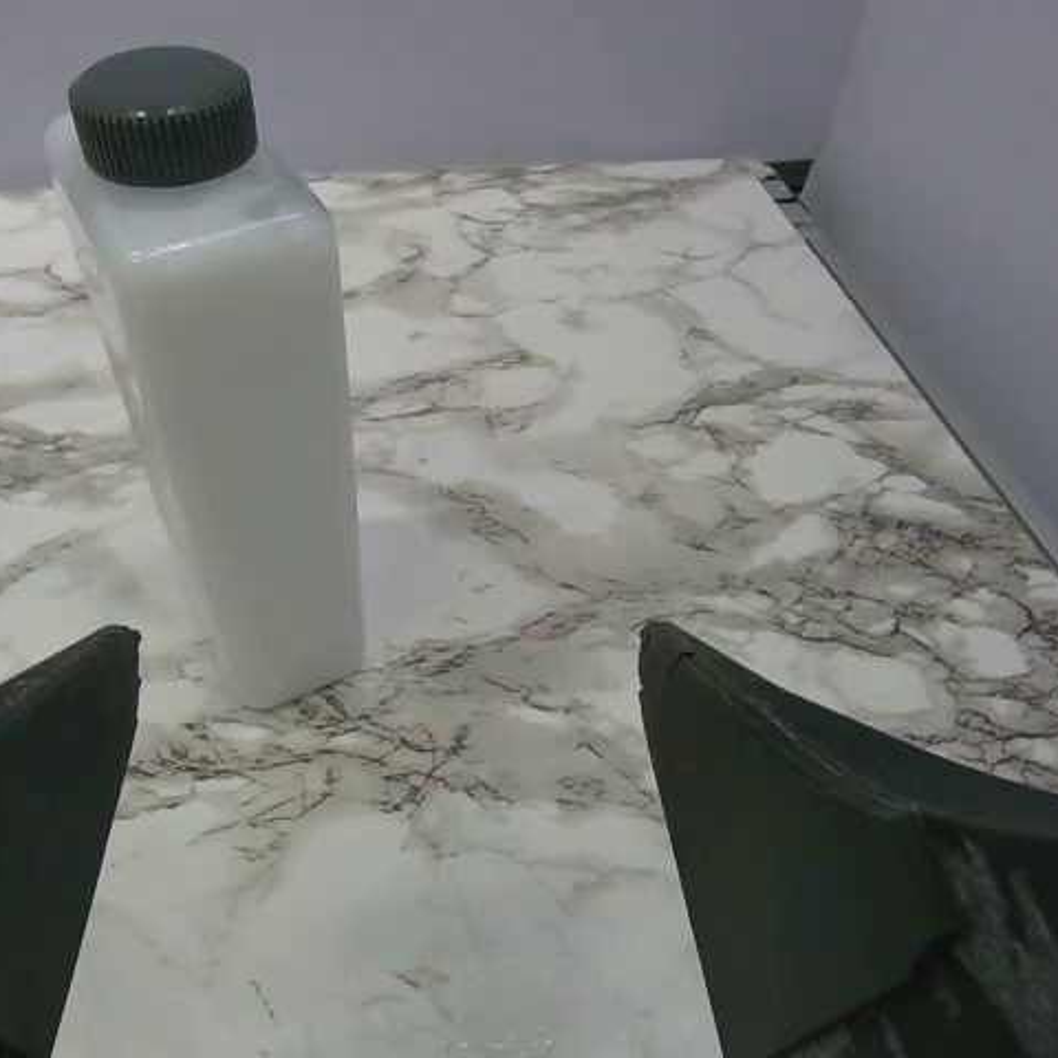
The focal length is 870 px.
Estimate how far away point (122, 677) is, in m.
0.138
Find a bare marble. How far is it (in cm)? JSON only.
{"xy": [631, 417], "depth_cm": 37.4}
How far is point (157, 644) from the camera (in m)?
0.294
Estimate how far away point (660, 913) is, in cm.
23.7
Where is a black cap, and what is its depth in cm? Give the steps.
Position in the image: (162, 115)
Endpoints: (78, 131), (252, 102)
Span in the image = sqrt((252 - 78)**2 + (131 - 102)**2) = 176 px
Physical span ~ 3.4 cm
Depth = focal length * physical span / span in the image = 870 * 3.4 / 176 = 16.8 cm
